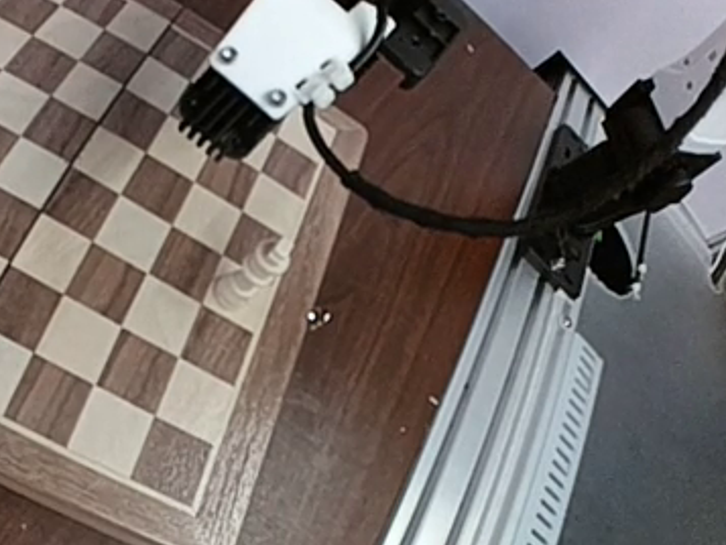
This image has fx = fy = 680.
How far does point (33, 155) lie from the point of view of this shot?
Somewhere near 11.7 in.
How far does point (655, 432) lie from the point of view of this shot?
Somewhere near 21.7 in.
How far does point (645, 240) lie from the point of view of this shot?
Somewhere near 25.7 in.
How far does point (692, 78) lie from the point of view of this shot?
Somewhere near 17.0 in.
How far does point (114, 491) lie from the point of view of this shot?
Somewhere near 10.1 in.
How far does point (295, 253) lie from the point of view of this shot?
Somewhere near 14.4 in.
